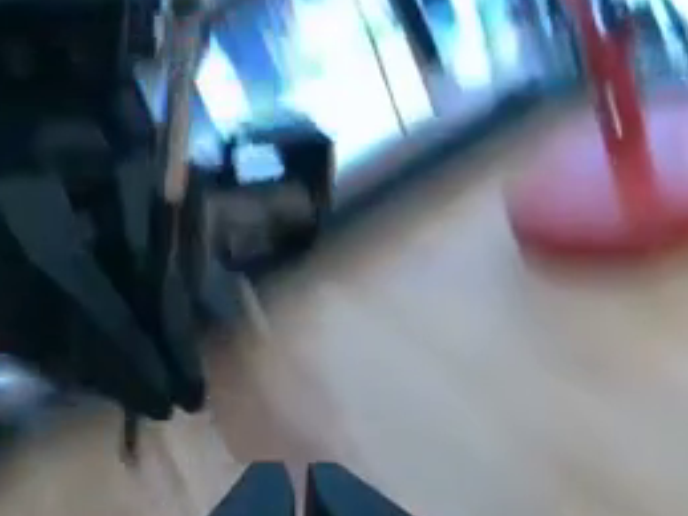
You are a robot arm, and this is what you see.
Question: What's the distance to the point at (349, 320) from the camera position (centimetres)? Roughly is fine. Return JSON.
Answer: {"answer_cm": 56}

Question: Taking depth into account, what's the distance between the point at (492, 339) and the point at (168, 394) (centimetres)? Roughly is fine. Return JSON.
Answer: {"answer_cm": 30}

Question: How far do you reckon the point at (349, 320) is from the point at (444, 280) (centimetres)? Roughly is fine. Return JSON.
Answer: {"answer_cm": 6}

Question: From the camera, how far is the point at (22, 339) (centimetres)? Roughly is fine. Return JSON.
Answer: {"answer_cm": 24}

